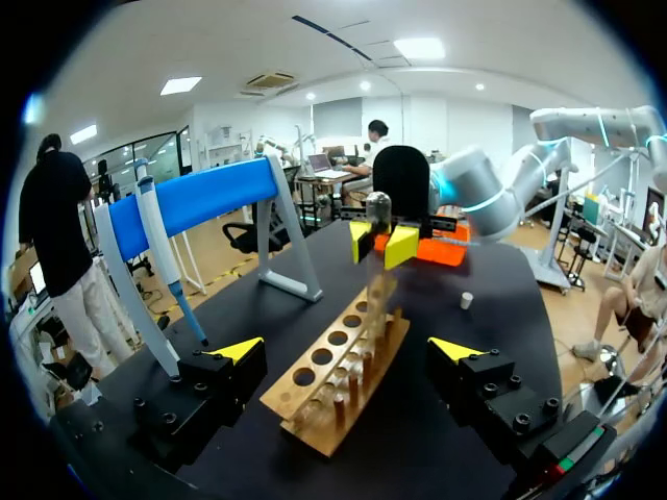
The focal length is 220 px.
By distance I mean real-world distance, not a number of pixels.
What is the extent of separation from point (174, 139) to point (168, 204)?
19.647 ft

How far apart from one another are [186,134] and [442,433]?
237.51 inches

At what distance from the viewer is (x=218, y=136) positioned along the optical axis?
3490mm

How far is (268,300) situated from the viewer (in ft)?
1.392

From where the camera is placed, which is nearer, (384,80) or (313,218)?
(313,218)

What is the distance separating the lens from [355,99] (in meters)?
4.654

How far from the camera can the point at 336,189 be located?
3020 millimetres

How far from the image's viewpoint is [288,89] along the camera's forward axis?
11.478 feet

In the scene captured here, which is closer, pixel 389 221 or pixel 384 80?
pixel 389 221

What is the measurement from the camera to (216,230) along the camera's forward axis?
10.455 ft

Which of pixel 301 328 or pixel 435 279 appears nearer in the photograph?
pixel 301 328

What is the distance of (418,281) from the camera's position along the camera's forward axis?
46.4cm

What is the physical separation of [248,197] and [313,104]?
6.735 meters

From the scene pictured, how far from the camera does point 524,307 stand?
35.2cm

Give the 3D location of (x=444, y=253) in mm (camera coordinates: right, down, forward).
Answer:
(245, -18, 506)

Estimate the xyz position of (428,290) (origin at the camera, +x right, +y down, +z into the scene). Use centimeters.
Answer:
(17.6, 6.1, 43.8)

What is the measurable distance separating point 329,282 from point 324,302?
6.5cm

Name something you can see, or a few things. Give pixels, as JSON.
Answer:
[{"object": "rack", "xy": [334, 376]}]
